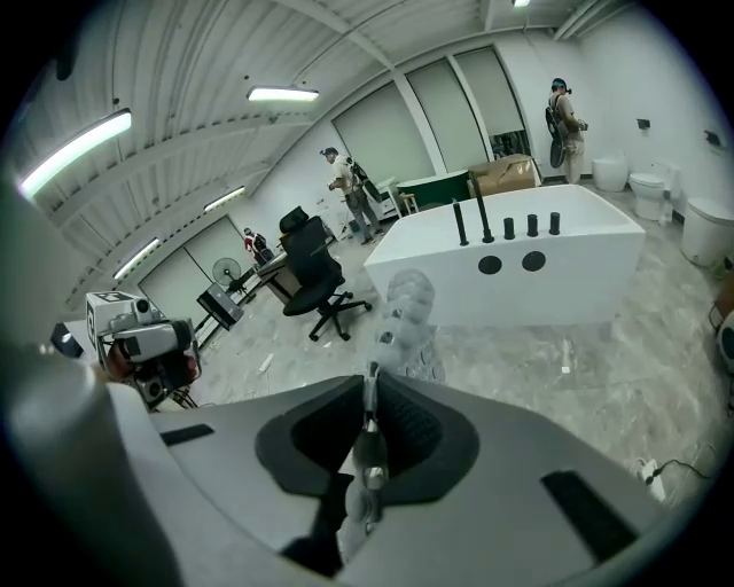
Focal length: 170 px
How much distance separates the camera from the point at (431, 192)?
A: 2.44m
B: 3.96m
A
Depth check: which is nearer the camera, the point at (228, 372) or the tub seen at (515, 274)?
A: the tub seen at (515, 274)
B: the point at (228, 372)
A
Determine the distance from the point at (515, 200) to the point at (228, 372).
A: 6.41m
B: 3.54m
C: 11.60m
B
